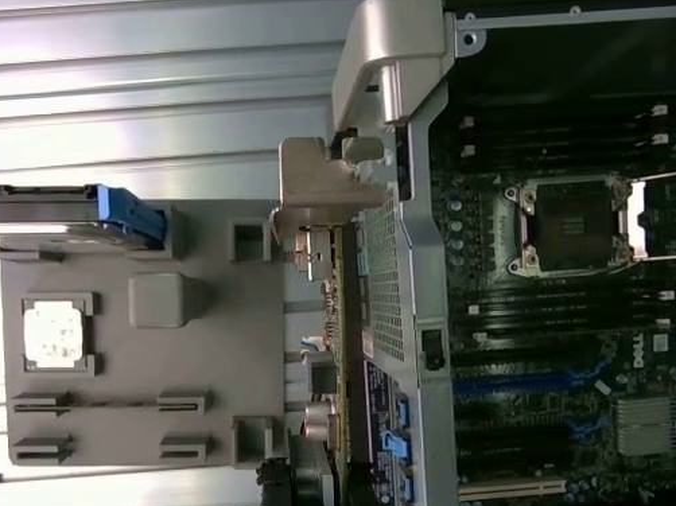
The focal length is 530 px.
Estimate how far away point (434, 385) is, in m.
0.255
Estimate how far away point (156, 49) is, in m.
0.404
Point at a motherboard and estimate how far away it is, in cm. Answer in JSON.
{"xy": [577, 211], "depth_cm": 39.8}
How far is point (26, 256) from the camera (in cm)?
36.8
